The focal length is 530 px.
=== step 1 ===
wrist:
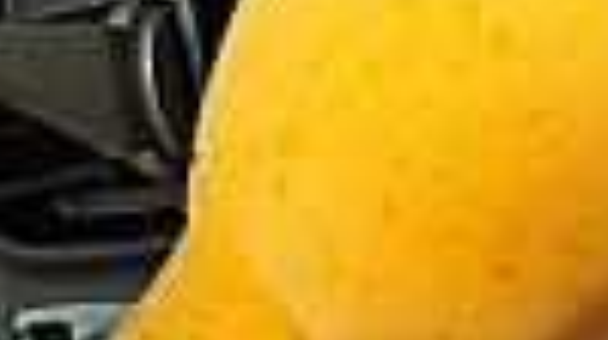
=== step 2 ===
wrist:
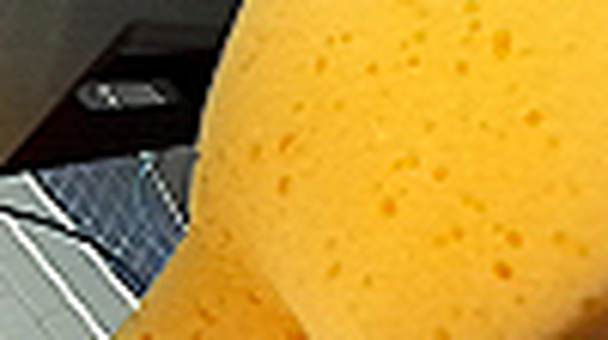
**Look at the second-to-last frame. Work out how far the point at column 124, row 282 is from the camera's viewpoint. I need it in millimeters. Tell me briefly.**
416 millimeters.

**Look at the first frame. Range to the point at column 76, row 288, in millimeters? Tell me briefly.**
The camera is 426 millimeters from the point at column 76, row 288.

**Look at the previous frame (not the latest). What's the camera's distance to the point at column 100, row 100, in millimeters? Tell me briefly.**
That's 284 millimeters.

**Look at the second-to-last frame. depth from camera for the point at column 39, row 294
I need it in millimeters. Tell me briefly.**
Estimated at 434 millimeters.

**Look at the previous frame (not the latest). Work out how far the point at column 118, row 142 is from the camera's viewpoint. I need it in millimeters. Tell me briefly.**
The depth is 297 millimeters.

